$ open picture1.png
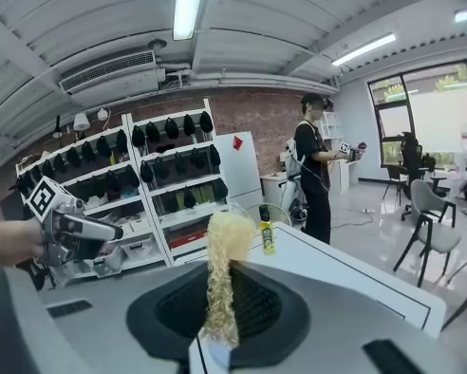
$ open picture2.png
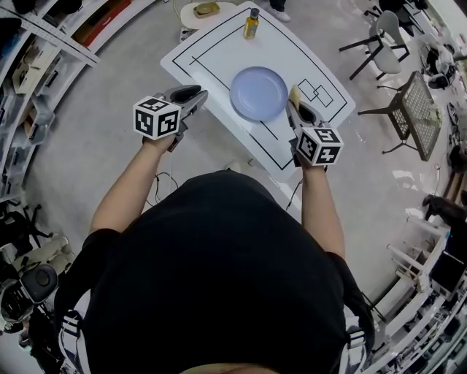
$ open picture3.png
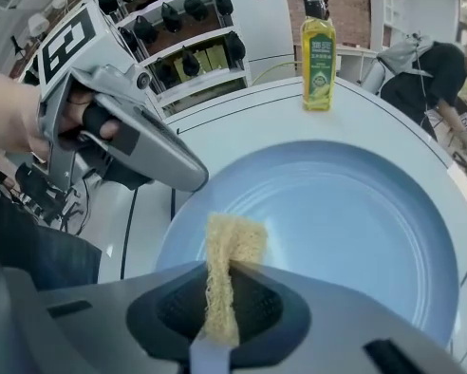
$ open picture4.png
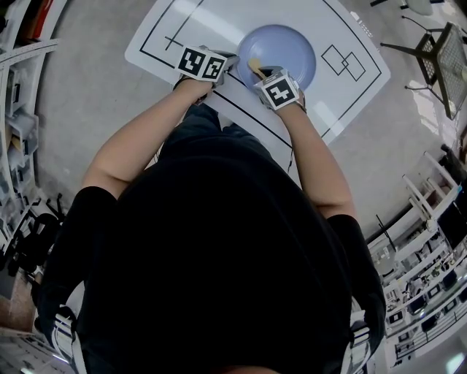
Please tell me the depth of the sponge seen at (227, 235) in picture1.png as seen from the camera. Measured from the camera, the sponge seen at (227, 235) in picture1.png is 0.3 feet away.
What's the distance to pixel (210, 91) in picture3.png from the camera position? The camera sees pixel (210, 91) in picture3.png at a depth of 5.5 feet.
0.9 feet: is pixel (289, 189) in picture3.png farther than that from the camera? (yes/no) no
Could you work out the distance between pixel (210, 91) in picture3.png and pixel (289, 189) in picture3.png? Pixel (210, 91) in picture3.png and pixel (289, 189) in picture3.png are 6.6 feet apart.
